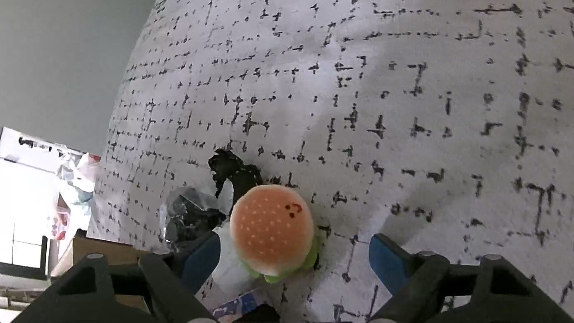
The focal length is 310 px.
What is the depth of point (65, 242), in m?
1.872
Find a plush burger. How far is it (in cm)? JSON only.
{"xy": [272, 232], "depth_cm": 16.3}
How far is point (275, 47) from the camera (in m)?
0.247
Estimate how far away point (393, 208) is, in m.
0.153
